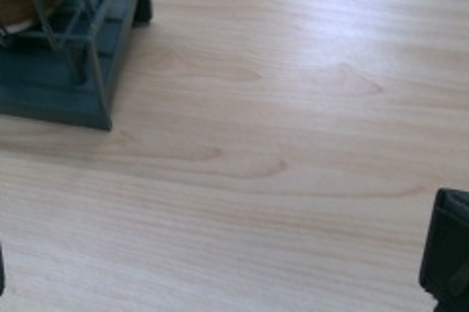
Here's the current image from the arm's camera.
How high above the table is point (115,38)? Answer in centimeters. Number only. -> 2.9
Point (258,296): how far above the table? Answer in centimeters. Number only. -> 0.0
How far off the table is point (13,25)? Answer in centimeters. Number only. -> 5.4
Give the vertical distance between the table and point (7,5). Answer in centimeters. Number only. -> 6.5
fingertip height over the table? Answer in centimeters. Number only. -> 8.2
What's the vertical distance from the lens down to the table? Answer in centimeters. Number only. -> 18.1
